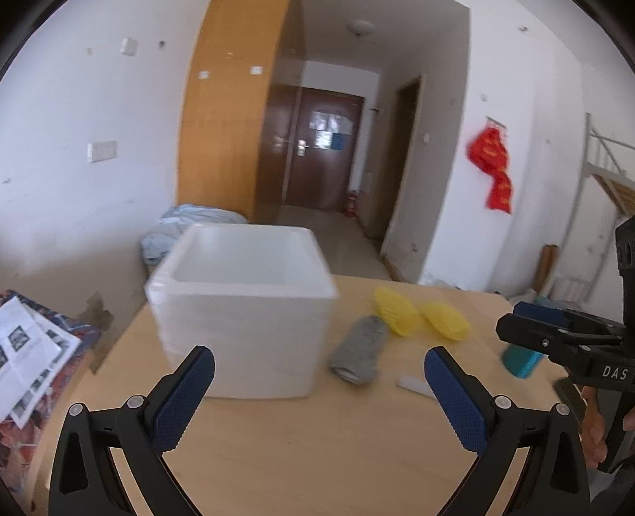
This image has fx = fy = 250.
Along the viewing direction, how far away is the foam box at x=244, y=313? Maybe 20 centimetres.
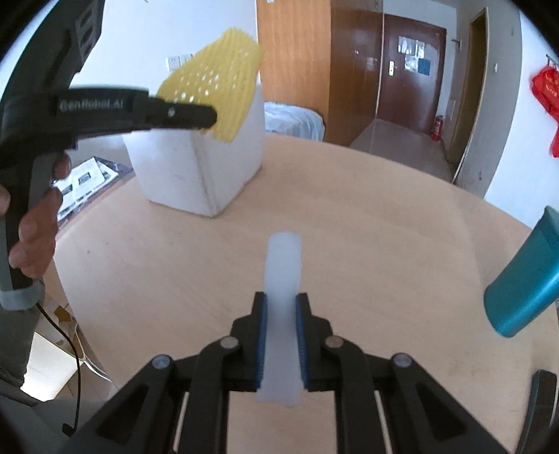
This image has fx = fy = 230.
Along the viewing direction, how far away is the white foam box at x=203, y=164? Maybe 24 centimetres.
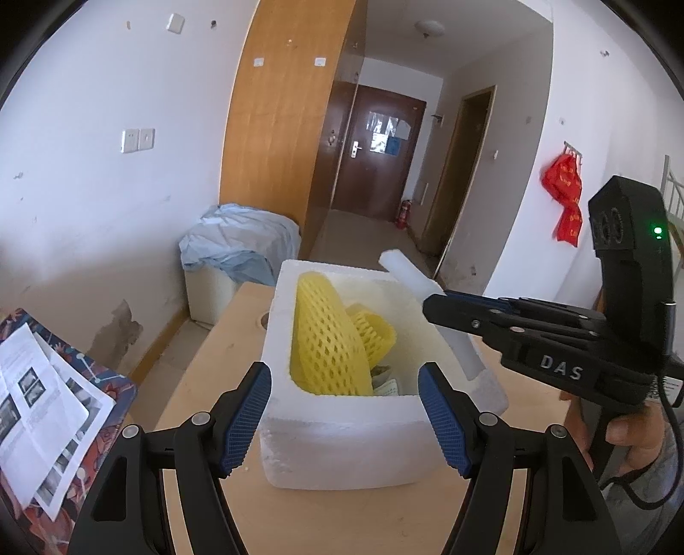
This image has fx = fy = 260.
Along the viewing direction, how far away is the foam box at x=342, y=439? Maybe 14 centimetres.
